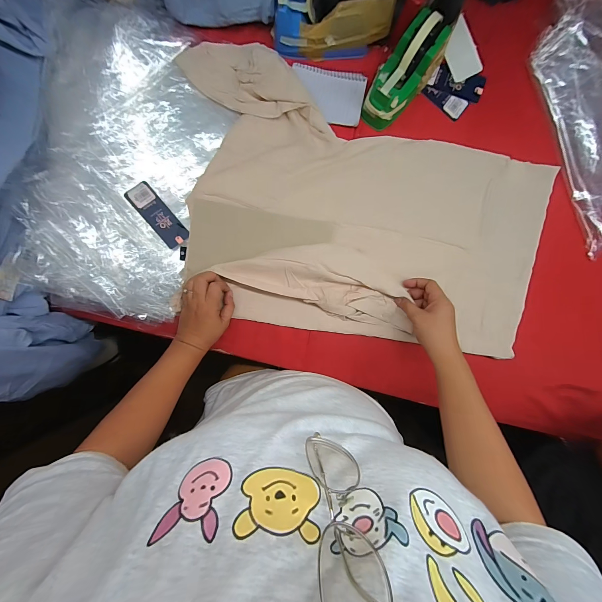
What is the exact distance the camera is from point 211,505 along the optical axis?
0.594ft

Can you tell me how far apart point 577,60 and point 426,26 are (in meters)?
0.28

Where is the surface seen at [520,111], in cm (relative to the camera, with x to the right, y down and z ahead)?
(39.2, -33.9, 48.3)

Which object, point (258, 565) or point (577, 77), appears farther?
point (577, 77)

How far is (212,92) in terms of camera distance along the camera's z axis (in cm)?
46.9

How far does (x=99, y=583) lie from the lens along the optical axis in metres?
0.15

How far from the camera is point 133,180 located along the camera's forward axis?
474 mm

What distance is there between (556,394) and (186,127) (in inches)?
35.60

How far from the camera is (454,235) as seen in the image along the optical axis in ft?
1.72

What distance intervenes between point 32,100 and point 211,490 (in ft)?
1.91

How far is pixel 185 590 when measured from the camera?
146mm

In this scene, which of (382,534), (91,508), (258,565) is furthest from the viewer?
(91,508)

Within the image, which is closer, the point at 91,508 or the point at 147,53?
the point at 91,508

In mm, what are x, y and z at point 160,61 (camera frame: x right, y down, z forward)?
(-234, -397, 449)

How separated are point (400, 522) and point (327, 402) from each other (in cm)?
16.6

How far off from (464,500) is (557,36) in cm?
69.8

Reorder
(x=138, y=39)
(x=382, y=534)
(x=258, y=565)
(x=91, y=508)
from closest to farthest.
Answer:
1. (x=258, y=565)
2. (x=382, y=534)
3. (x=91, y=508)
4. (x=138, y=39)

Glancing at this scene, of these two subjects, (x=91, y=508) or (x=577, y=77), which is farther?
(x=577, y=77)

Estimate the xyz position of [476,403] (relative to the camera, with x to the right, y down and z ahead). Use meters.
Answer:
(0.247, 0.144, 0.381)

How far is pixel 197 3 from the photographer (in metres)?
0.43

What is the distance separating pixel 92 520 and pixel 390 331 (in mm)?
476

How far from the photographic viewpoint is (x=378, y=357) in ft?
1.78

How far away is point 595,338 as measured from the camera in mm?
573
